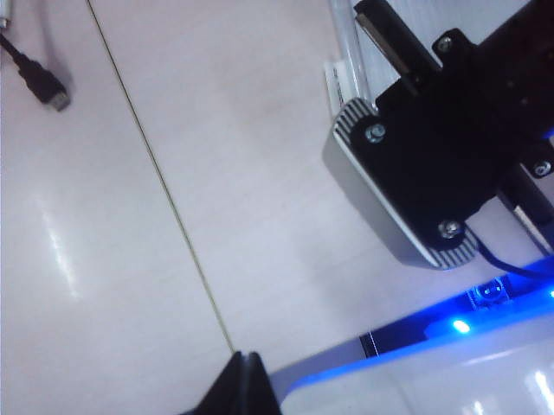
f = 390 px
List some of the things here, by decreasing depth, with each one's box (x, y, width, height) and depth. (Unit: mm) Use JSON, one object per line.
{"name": "black USB cable", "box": [0, 34, 70, 78], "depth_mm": 300}
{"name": "clear plastic tube", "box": [329, 0, 41, 99], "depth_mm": 287}
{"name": "black USB cable", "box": [473, 233, 81, 48], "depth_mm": 272}

